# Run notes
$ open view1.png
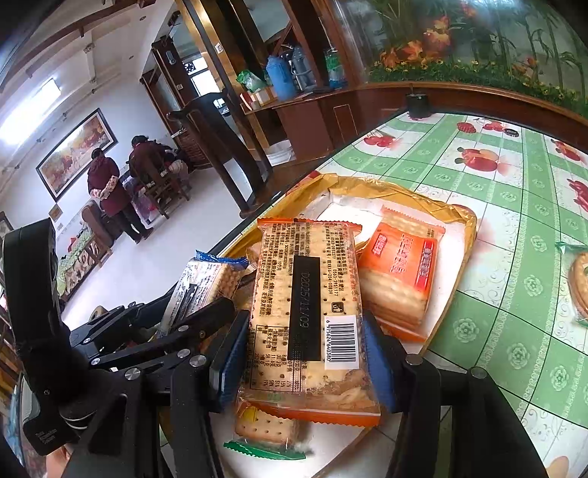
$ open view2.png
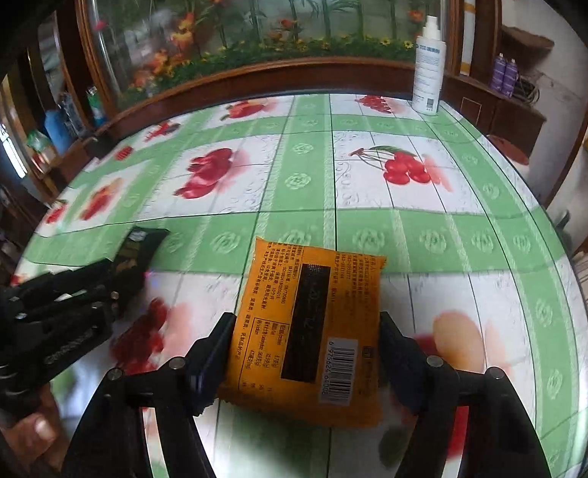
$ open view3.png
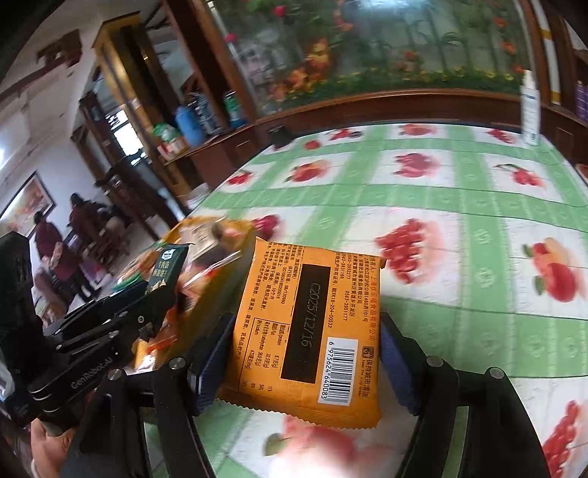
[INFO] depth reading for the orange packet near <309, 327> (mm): 99
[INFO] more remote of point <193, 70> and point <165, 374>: point <193, 70>
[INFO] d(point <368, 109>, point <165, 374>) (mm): 1291
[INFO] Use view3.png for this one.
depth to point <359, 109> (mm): 1065
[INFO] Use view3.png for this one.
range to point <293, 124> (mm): 1291
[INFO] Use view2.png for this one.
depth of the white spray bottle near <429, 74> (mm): 233
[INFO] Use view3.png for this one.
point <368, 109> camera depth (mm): 1044
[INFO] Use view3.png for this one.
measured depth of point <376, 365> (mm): 86
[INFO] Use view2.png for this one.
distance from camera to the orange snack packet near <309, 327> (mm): 99
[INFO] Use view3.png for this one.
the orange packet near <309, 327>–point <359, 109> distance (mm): 1251
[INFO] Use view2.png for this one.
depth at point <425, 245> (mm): 143
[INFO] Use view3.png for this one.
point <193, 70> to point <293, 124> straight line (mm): 840
